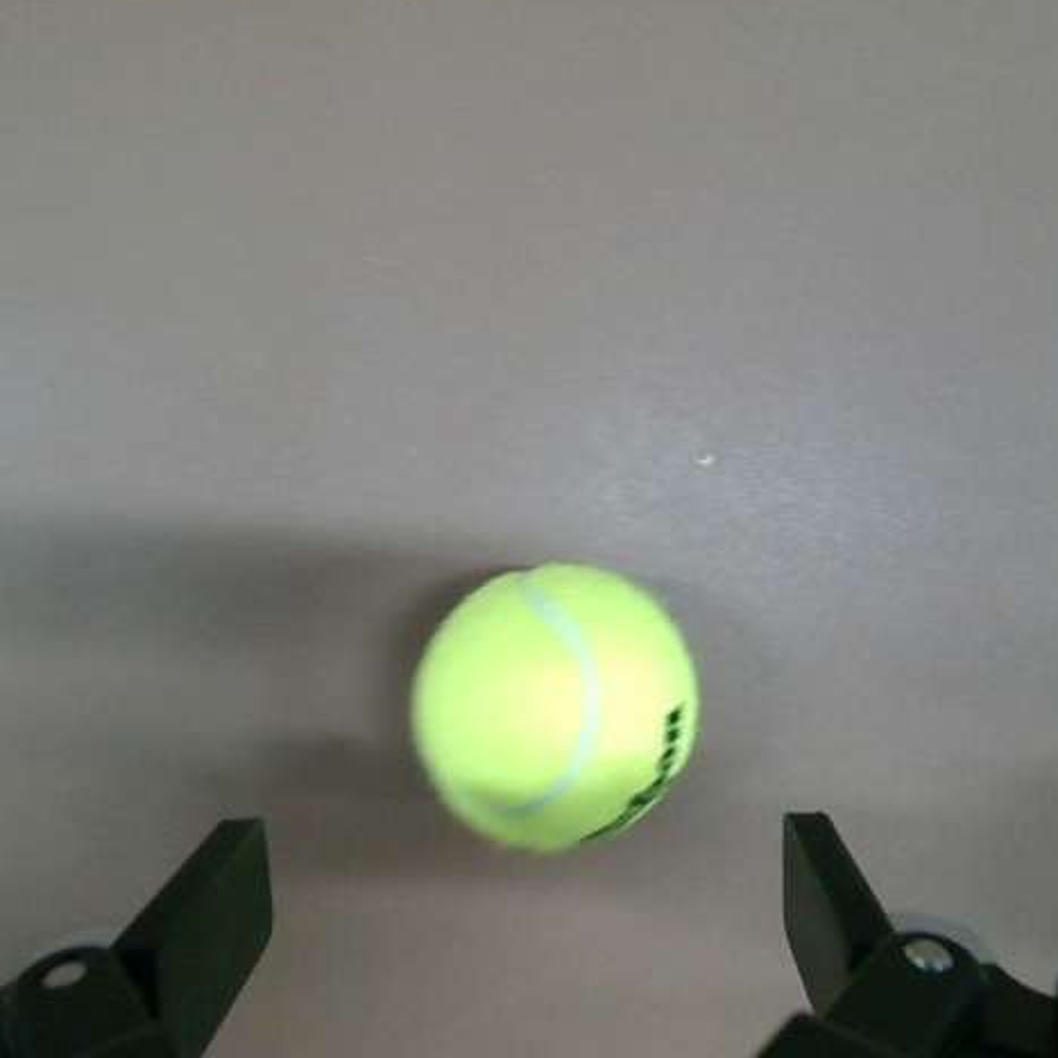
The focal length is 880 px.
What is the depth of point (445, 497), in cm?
24.7
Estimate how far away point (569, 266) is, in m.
0.252
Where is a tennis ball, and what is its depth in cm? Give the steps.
Location: (558, 678)
Edges: (418, 744), (693, 666)
Size in the image = √((693 − 418)² + (744 − 666)²) = 286 px
Real size ≈ 6.7 cm
Distance from the camera = focal length × real size ÷ size in the image = 880 × 6.7 ÷ 286 = 20.6 cm
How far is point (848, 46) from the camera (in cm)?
26.0
